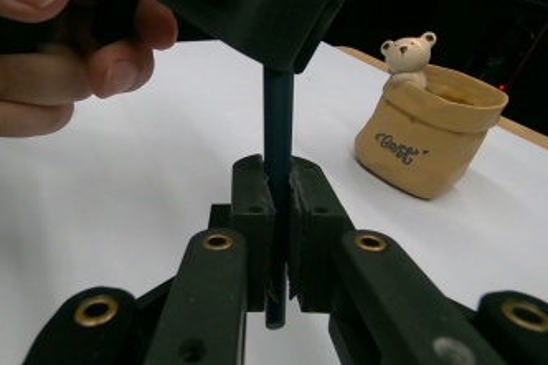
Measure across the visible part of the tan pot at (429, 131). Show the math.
Real size ≈ 9.7 cm
Opposite edges: (379, 175), (449, 69)
Size in pixels = √((449 − 379)² + (175 − 69)²) = 127 px
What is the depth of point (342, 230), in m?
0.08
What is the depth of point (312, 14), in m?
0.08
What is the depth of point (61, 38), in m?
0.14
